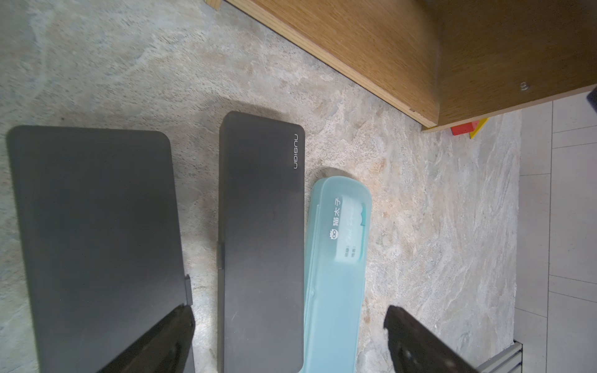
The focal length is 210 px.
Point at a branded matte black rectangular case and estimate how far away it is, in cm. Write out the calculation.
Pixel: (262, 144)
Opposite edges: (218, 242), (303, 242)
Apparent size = 303 - 218 = 85 px
Actual size ≈ 7.0 cm
Depth = focal length * actual size / apparent size = 210 * 7.0 / 85 = 17.3 cm
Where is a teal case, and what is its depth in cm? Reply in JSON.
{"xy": [340, 197], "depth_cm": 21.0}
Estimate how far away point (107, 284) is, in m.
0.12
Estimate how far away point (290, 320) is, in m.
0.17
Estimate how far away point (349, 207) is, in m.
0.21
